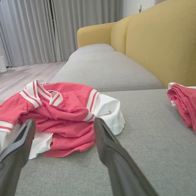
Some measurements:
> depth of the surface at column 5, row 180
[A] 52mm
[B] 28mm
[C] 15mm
A
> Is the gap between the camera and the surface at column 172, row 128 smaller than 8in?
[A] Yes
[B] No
B
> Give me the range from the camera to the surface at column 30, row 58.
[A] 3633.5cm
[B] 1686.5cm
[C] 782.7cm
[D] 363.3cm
D
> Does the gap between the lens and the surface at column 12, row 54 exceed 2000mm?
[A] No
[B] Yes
B
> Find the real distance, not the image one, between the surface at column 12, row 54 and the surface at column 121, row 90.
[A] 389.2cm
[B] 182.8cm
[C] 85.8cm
A
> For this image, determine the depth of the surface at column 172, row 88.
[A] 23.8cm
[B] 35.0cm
B
